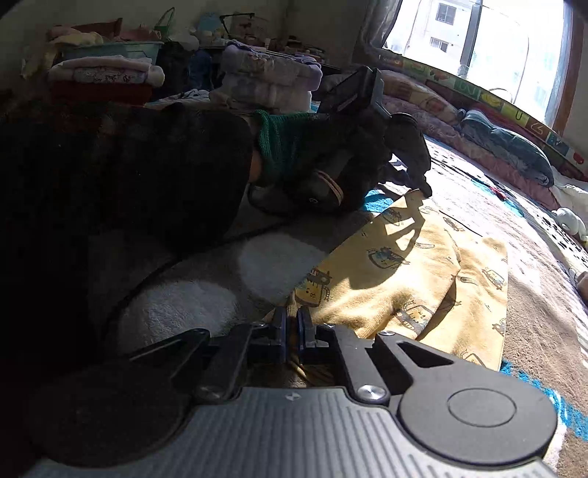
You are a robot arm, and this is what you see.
Relative to the camera, is pixel (268, 67) farther off than pixel (233, 309)? True or false?
true
I need to know: is the yellow garment at (423, 265) nearer the camera than pixel (128, 319) is? True or false?
false
Could you estimate how far the green knit cuff is from the camera? I need it in centimeters. Round it. Don't use digits.
twenty-two centimetres
